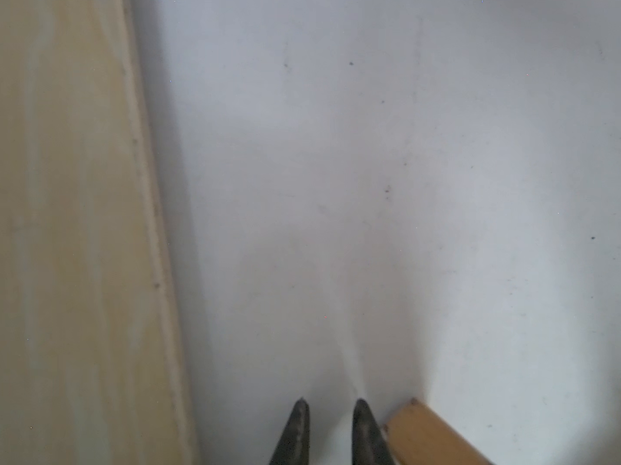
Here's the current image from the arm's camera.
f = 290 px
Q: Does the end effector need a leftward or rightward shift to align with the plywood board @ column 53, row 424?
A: I'd say left.
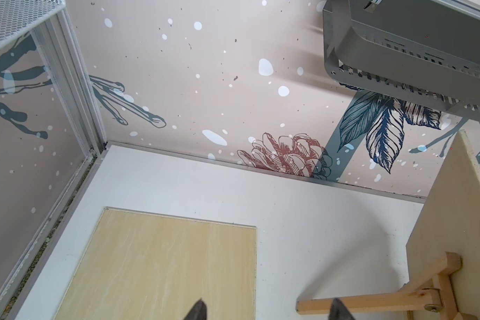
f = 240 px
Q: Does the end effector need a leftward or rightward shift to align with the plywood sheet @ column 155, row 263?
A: I'd say left.
